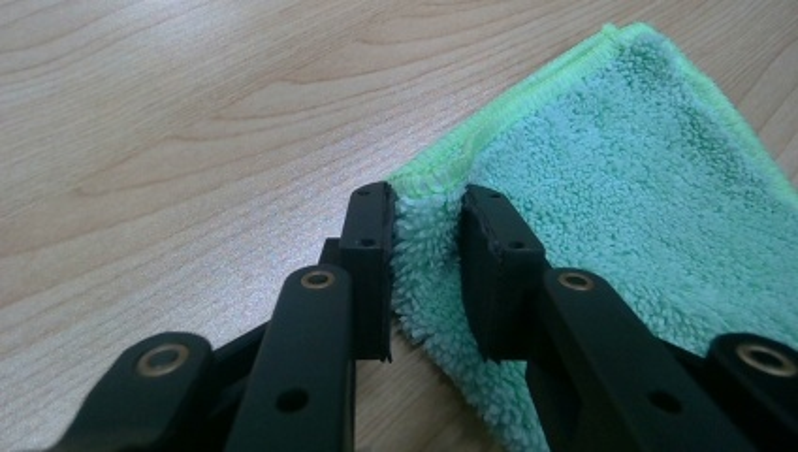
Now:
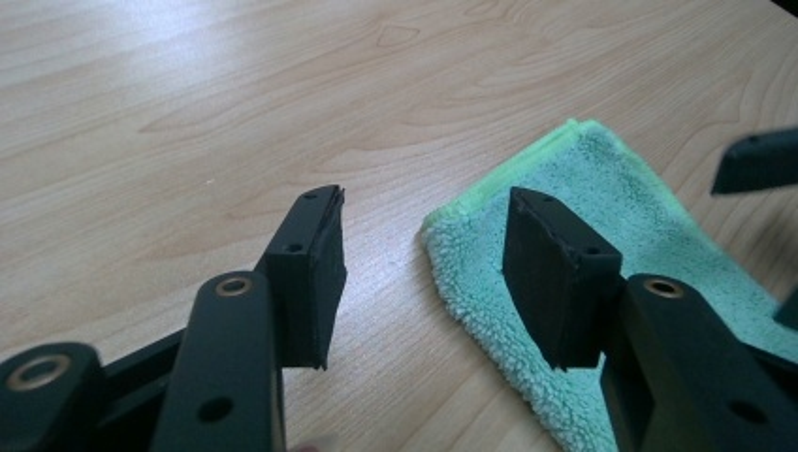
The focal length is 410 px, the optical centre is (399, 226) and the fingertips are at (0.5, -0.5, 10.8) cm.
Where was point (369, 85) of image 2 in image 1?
out of view
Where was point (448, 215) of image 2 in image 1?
[414, 190]
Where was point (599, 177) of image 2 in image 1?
[646, 113]
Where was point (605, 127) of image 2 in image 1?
[661, 33]
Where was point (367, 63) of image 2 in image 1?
out of view
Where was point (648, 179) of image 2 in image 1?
[720, 115]
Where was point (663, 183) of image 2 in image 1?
[743, 120]
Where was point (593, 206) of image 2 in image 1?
[634, 158]
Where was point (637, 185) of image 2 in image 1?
[702, 124]
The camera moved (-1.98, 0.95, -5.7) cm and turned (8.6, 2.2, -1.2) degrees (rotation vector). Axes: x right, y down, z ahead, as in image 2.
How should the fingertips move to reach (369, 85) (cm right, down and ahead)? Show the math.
In image 1: out of view, so can't triangulate
Estimated depth ≈ 20.8 cm
Right of the camera = (x - centre x) · depth / focal length = (369 - 399) · 20.8 / 410 = -1.5 cm
Down from the camera = (y - centre y) · depth / focal length = (85 - 226) · 20.8 / 410 = -7.2 cm
From the fingertips = (right, down, depth) - fingertips = (-1.5, -7.2, 20.8) - (0.5, -0.5, 10.8) = (-2.0, -6.7, 10.0) cm
Between the fingers? no
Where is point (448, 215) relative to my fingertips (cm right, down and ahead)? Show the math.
In image 1: (414, 190)
Lens distortion: small
Without the rotation = (414, 190) rotated by (-8.6, -2.2, 1.2) degrees = (398, 252)
Disparity in x = 398 - 448 = -50 px
Pixels from centre = 398 - 399 = -1 px
Depth = (focal length · move right - pixels from centre · move ahead) / disparity = (410 · (-1.98) - (-1) · (-5.7)) / (-50) = (-811.8 - 5.7) / (-50) = -817.5 / (-50) = 16.4 cm
Right of the camera = (x - centre x) · depth / focal length = (448 - 399) · 16.4 / 410 = 2.0 cm
Down from the camera = (y - centre y) · depth / focal length = (215 - 226) · 16.4 / 410 = -0.4 cm
From the fingertips = (right, down, depth) - fingertips = (2.0, -0.4, 16.4) - (0.5, -0.5, 10.8) = (1.5, 0.1, 5.6) cm
Between the fingers? no
